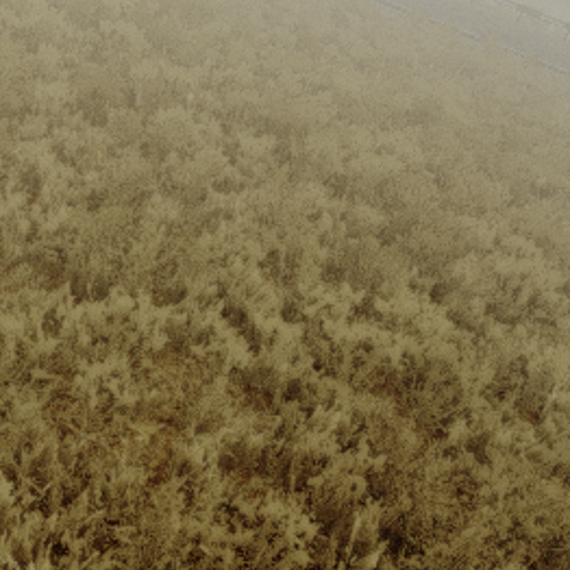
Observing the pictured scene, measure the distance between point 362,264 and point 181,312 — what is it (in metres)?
1.82

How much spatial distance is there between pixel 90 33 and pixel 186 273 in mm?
5297

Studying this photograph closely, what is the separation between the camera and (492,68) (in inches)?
635

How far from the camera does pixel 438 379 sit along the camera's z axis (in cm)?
560

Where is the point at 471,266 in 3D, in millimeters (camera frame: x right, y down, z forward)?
(1844, -246, 7143)

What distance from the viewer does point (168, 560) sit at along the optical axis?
365cm

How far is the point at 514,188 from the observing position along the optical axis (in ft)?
32.7

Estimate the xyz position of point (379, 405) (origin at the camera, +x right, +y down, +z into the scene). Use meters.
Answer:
(0.65, 0.77, 5.20)

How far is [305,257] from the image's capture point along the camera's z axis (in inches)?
235

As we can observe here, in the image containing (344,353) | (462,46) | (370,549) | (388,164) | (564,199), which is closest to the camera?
(370,549)

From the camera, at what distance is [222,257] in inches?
229

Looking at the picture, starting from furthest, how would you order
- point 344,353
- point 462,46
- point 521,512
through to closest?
point 462,46 → point 344,353 → point 521,512

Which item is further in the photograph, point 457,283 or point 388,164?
point 388,164

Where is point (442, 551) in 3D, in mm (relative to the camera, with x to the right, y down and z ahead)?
(862, 1396, 4339)

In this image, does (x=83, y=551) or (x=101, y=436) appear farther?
(x=101, y=436)

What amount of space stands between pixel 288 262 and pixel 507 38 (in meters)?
18.8

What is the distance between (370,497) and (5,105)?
5.18m

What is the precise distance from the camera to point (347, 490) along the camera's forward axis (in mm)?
4489

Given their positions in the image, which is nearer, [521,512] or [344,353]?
[521,512]

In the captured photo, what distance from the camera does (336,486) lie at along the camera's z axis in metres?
4.64

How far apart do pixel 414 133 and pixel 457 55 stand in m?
6.36

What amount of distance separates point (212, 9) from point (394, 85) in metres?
3.69

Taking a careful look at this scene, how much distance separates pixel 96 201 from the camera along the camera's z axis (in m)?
6.34
